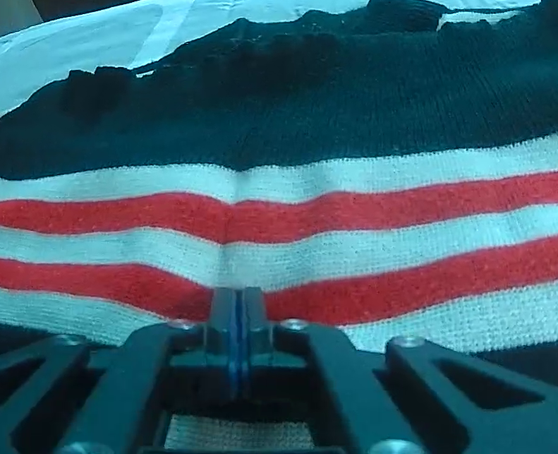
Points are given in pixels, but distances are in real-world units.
**Distance of point (x=538, y=27) relative to point (x=432, y=239)?**
Roughly 146 mm.

**How far off is point (x=47, y=34) from whoever took this picture?**
Roughly 446 mm.

**how far is it point (x=379, y=66) to point (x=43, y=158)**
Roughly 178 mm.

**Say how far point (x=47, y=34) is from point (x=111, y=228).**
Roughly 353 mm.

